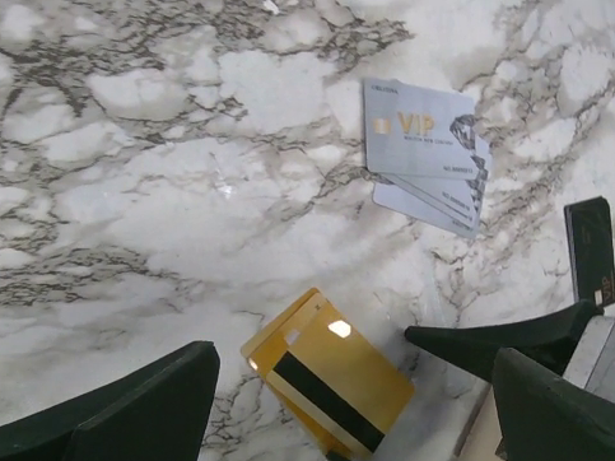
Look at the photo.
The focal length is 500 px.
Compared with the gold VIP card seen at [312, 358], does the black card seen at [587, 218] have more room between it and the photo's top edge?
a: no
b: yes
a
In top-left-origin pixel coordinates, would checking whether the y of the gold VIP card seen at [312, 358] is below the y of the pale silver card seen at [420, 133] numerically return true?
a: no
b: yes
a
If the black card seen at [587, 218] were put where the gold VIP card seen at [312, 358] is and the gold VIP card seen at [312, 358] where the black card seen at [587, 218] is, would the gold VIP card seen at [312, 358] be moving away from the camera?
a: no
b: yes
b
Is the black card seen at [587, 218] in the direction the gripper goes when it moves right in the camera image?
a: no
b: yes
b
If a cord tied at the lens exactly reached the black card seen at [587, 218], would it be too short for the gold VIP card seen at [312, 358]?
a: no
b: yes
a
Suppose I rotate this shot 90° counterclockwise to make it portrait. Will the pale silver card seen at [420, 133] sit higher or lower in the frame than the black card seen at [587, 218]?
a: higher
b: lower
b
